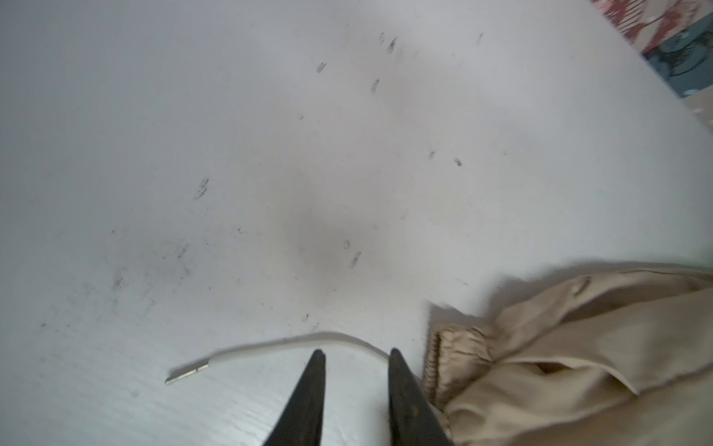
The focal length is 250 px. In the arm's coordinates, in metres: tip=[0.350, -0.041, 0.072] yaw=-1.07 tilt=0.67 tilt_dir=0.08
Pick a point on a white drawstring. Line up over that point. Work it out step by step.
White drawstring: at (277, 347)
Going straight down, the gripper lands at: (320, 321)
Error right in the image ≈ -0.025 m
Error up in the image ≈ -0.011 m
Image right, in the arm's axes = (cos(yaw), sin(yaw)) = (cos(-1.07), sin(-1.07)) = (0.480, -0.877)
Image up, in the arm's axes = (-sin(yaw), cos(yaw)) = (0.877, 0.480)
Move = error right · image right + error up · image up = -0.025 · (0.480, -0.877) + (-0.011) · (0.877, 0.480) = (-0.022, 0.017) m
Goal = tip + move = (0.350, -0.041) + (-0.022, 0.017) = (0.328, -0.024) m
Distance to move = √((-0.022)² + 0.017²) = 0.028 m
Lined up to begin with (within 0.02 m)? 0.028 ≥ 0.02, so no
